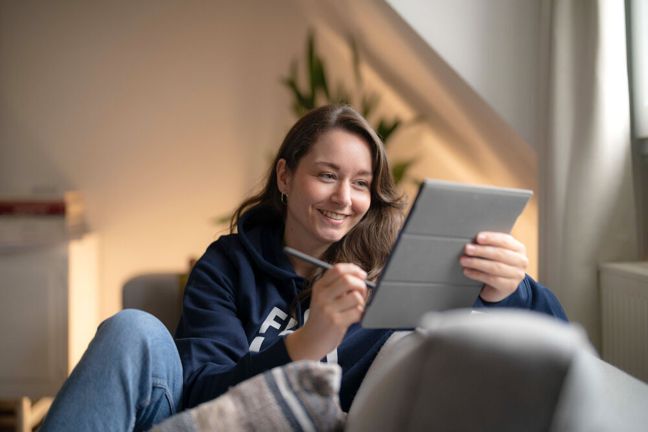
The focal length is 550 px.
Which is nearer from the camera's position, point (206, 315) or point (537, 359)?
point (537, 359)

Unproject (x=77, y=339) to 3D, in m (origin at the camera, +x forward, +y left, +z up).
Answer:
(2.35, 1.05, -0.53)

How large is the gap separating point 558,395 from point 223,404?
400mm

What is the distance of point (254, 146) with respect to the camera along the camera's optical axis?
2703mm

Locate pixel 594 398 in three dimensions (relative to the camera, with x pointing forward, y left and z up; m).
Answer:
(0.55, -0.27, -0.18)

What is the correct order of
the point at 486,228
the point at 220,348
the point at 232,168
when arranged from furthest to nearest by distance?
the point at 232,168
the point at 220,348
the point at 486,228

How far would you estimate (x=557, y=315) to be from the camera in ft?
3.55

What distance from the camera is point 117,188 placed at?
266 centimetres

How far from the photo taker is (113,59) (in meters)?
2.65

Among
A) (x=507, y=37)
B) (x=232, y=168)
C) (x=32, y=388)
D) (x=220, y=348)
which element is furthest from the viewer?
(x=232, y=168)

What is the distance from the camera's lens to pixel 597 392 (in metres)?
0.56

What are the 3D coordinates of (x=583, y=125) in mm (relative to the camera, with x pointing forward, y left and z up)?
(1416, -666, 231)

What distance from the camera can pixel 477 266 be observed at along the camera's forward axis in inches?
32.6

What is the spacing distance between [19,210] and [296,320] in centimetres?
165

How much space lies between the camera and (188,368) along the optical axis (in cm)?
101

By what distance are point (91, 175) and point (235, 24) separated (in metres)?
1.01

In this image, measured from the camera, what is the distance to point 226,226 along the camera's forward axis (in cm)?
267

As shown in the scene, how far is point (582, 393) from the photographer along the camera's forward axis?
54 centimetres

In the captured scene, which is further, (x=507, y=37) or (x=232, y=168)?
(x=232, y=168)

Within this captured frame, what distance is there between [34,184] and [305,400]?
2.41 meters

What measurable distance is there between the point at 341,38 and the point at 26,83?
5.00 feet

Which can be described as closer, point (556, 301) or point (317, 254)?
point (556, 301)

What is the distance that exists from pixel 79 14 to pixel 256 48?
86 centimetres
